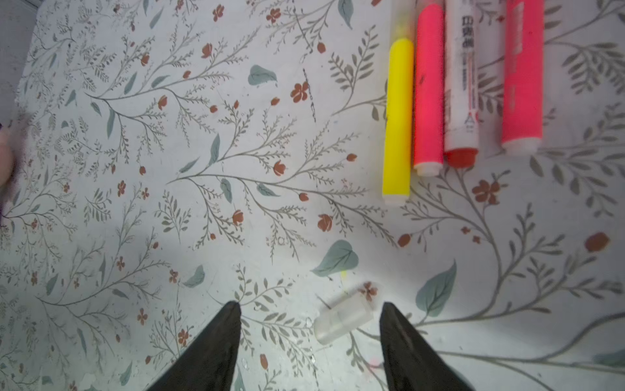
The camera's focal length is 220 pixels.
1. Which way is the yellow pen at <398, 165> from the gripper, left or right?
right
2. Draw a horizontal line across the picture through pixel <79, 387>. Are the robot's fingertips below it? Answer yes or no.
No.
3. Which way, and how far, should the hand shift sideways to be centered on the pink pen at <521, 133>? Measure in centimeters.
10.7 right
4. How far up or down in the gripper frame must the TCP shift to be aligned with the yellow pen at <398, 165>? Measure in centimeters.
4.2 up
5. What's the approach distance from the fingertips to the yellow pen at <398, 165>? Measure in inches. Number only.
2.4
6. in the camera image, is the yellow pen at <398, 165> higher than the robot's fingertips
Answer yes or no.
Yes.
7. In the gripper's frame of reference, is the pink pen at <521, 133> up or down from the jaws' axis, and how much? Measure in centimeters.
6.2 up
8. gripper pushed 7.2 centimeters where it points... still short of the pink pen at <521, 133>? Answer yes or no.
No.
